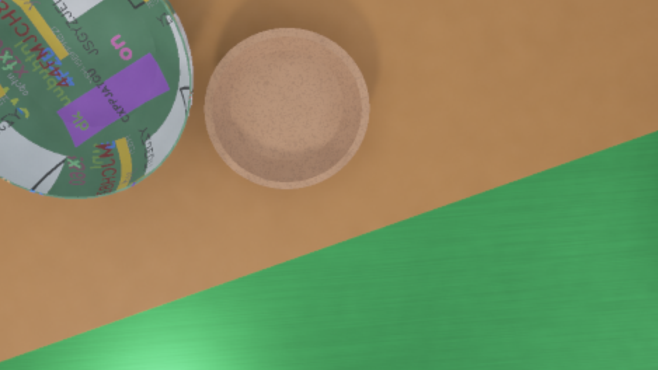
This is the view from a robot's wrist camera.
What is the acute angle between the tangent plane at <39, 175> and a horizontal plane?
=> 79 deg
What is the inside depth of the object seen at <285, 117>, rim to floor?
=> 1.1cm
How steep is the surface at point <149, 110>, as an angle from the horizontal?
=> 40 deg
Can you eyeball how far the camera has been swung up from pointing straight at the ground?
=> 23 deg
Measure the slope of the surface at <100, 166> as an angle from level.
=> 61 deg
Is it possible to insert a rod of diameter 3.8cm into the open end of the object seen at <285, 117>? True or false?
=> true
